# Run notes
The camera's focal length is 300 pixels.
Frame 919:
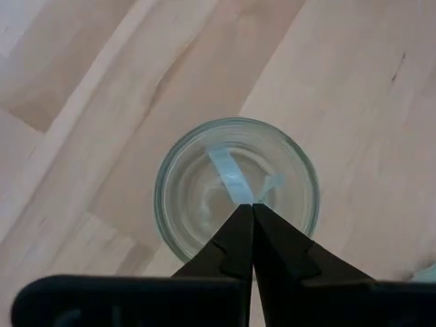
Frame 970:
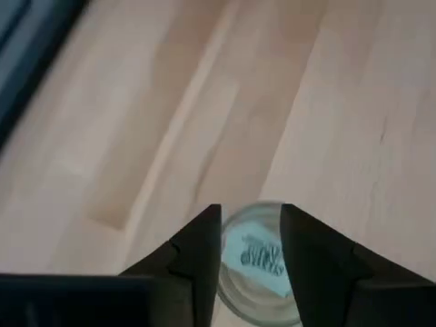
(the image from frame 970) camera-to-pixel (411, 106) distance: 23.7 cm
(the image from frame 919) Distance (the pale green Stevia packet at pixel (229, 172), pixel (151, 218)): 5.2 cm
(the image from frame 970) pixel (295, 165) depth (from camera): 23.2 cm
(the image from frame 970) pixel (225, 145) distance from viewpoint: 24.4 cm
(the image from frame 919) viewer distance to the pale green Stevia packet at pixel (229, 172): 17.2 cm
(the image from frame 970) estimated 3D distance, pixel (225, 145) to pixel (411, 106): 15.3 cm
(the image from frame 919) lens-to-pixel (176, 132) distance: 17.5 cm
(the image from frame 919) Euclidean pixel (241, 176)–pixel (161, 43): 9.6 cm
